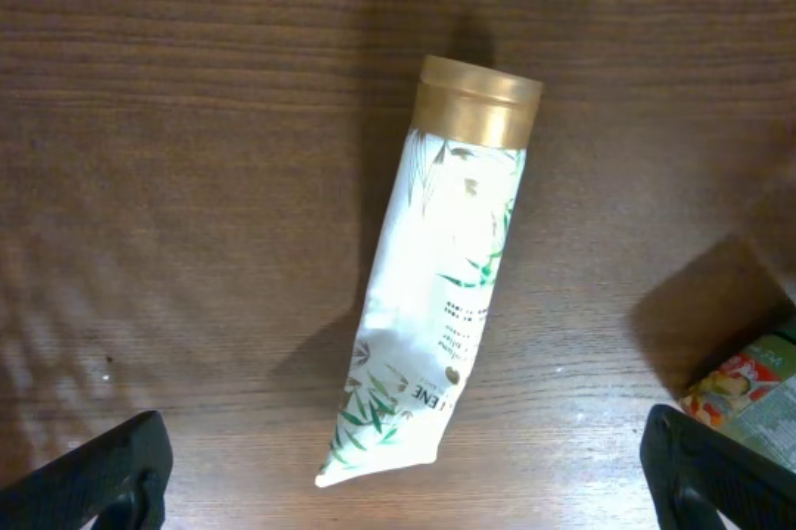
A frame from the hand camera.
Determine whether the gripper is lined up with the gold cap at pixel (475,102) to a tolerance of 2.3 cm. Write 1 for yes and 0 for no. 0
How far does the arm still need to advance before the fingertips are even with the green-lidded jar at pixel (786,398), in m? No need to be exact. 0.10 m
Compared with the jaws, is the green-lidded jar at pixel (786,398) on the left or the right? Right
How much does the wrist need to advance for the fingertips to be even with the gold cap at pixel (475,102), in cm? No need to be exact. 11 cm
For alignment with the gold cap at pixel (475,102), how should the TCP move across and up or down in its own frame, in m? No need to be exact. 0.02 m right, then 0.05 m up
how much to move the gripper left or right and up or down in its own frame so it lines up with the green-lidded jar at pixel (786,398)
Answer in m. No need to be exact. 0.18 m right, then 0.08 m down
